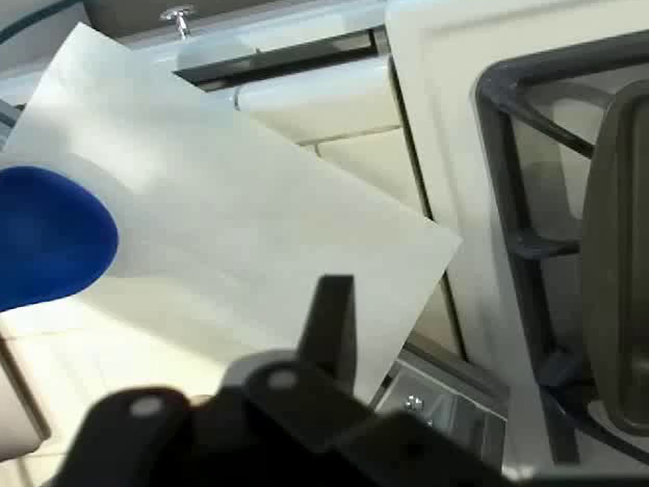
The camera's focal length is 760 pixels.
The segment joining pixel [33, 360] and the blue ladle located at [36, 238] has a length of 188 mm.
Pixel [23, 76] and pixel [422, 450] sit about 562 mm from each other.
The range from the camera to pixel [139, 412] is 110 mm.
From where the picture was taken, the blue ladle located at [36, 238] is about 480 mm away.
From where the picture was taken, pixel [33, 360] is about 634 mm away.
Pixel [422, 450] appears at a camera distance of 91 mm.
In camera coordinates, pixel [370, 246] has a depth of 494 mm.
